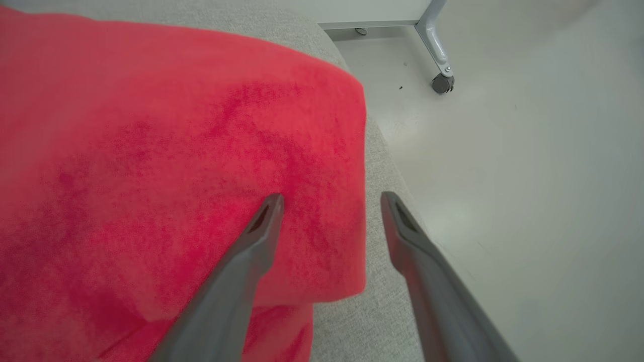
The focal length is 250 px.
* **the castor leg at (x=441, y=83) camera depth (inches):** 29.3
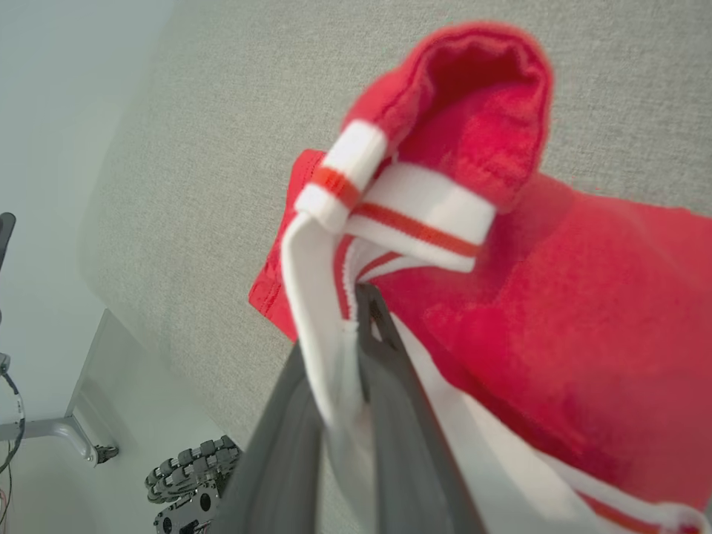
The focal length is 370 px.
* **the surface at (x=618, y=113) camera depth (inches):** 6.6
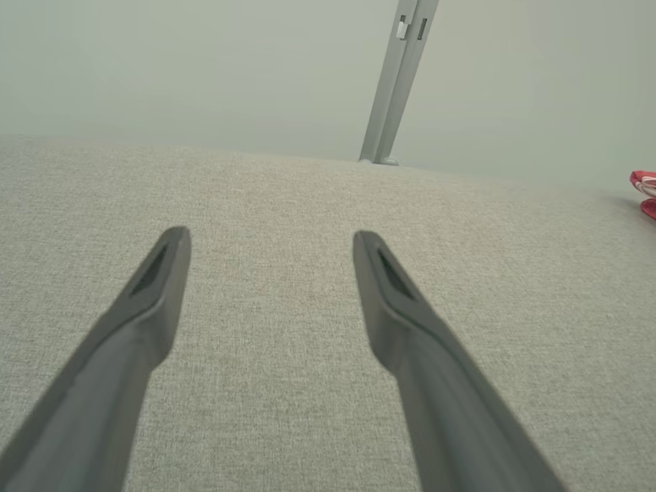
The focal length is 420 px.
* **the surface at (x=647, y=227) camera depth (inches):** 19.1
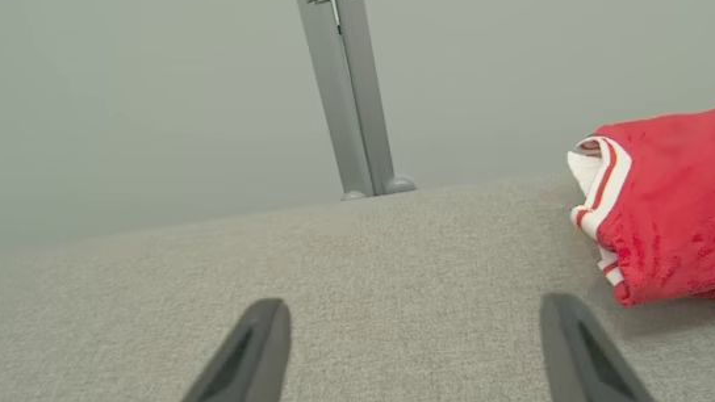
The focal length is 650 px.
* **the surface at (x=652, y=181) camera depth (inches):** 12.1
